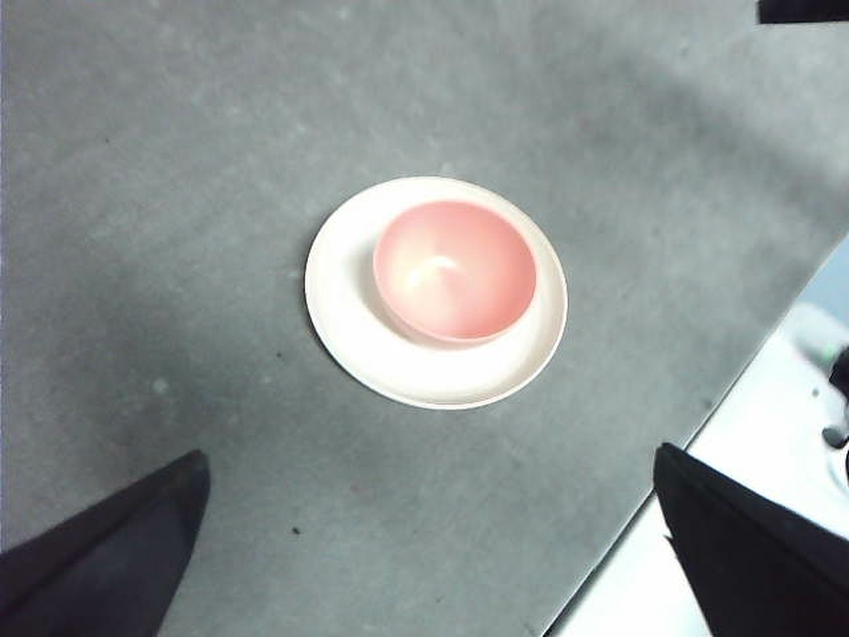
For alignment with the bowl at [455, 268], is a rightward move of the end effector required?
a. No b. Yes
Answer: b
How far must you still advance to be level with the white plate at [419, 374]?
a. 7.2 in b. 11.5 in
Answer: b
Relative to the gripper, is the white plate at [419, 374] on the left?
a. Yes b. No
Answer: a
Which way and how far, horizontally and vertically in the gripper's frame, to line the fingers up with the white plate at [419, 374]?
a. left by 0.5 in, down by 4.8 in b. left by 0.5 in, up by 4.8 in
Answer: a
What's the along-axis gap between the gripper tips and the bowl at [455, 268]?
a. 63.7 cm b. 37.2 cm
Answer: b
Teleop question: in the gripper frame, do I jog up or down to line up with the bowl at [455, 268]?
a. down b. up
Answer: a
